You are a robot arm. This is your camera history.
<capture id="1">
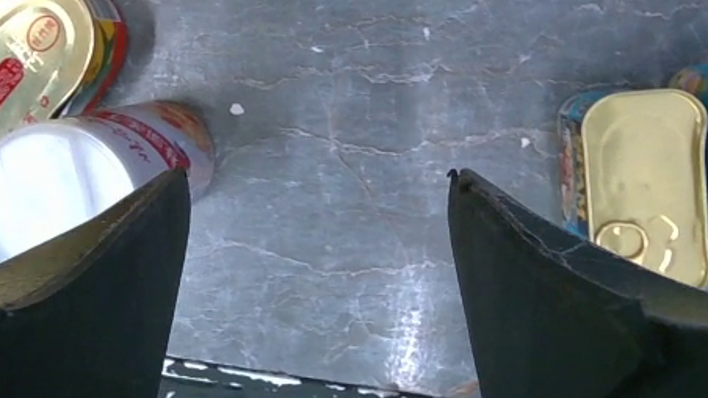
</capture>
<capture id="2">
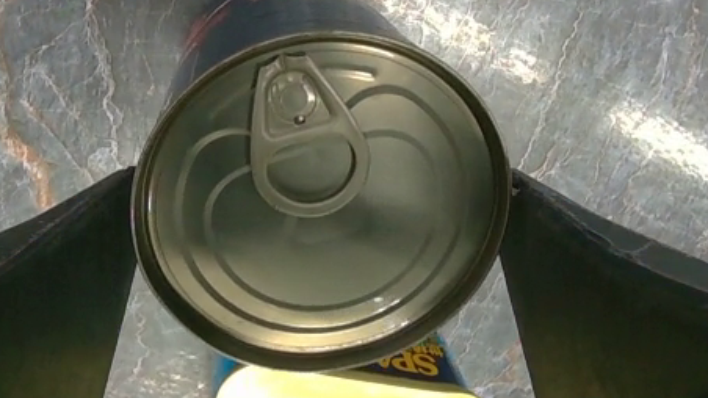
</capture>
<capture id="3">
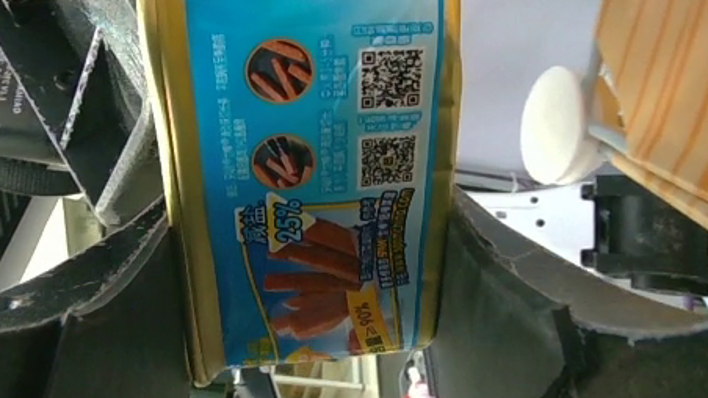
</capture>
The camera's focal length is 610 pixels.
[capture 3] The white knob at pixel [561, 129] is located 7.6 cm from the end effector's fingertips.
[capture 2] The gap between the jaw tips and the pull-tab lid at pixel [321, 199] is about 2.9 cm.
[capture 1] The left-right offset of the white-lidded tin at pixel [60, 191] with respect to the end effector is 9.5 cm to the left.
